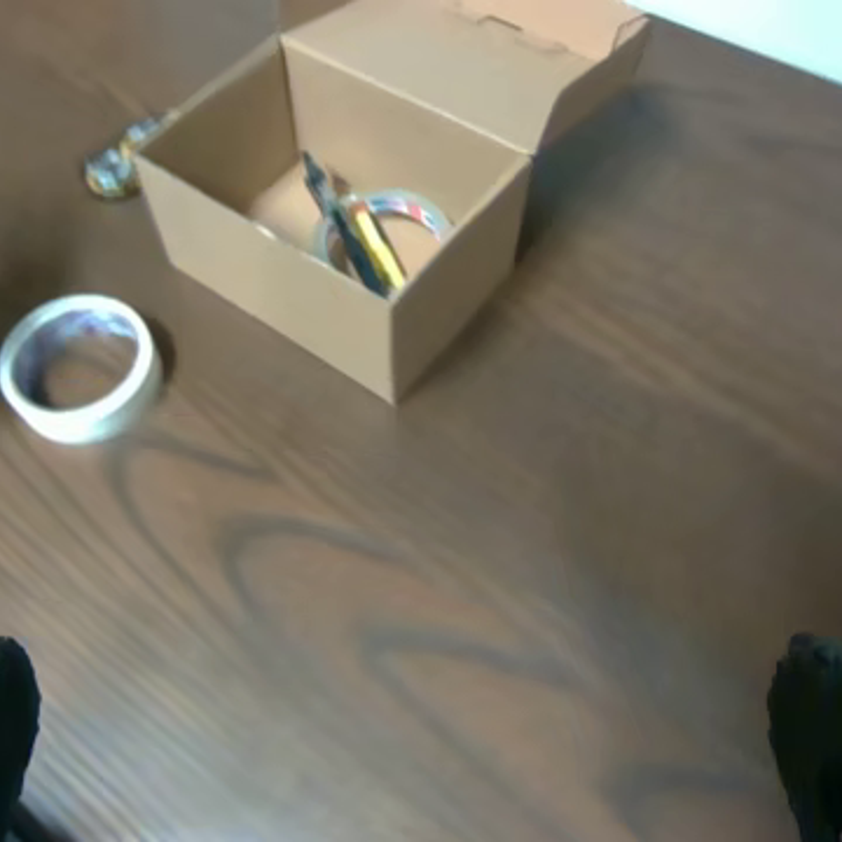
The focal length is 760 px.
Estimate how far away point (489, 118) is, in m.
0.45
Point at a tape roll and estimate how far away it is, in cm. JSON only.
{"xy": [78, 316], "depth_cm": 48.3}
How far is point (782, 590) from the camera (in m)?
0.40
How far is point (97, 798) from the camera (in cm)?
35.9
